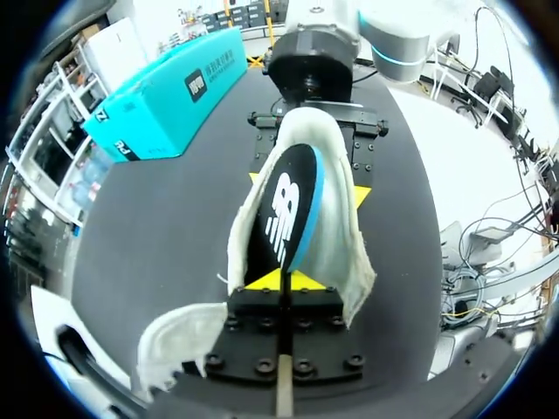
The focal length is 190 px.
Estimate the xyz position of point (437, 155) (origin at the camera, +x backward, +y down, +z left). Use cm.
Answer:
(-116.3, -44.4, -136.6)

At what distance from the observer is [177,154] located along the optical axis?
0.917ft

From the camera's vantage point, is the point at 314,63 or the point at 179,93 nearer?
the point at 314,63

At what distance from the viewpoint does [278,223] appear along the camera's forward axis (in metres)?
0.120

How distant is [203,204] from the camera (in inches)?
9.08

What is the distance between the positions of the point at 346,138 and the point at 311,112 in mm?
60

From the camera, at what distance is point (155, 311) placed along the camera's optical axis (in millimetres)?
165

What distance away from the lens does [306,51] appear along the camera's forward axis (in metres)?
0.096

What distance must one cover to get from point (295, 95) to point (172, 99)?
0.710 feet

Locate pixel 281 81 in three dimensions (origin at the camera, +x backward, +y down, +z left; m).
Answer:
(-0.135, -0.108, 0.001)

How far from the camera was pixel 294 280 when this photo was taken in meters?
0.098

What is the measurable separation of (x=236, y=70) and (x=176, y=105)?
0.257 metres

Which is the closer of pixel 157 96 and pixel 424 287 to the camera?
pixel 424 287

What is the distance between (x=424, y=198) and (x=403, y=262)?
0.101 meters

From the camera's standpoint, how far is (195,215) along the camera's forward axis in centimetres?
22.4

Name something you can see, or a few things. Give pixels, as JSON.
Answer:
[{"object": "single insole", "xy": [279, 210]}]

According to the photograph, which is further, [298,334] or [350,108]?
[350,108]

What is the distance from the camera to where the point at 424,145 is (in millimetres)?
1222
